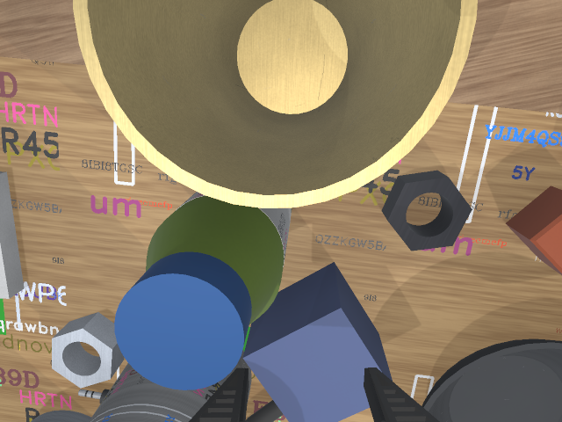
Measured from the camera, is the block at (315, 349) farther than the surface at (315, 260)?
No.
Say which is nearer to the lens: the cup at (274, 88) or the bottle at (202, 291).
Pretty sure it's the bottle.
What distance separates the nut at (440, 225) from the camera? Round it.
Depth: 8 inches.
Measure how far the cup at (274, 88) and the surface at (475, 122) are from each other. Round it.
Best guess: 4 inches.
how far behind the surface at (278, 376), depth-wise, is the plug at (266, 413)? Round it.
2 inches.
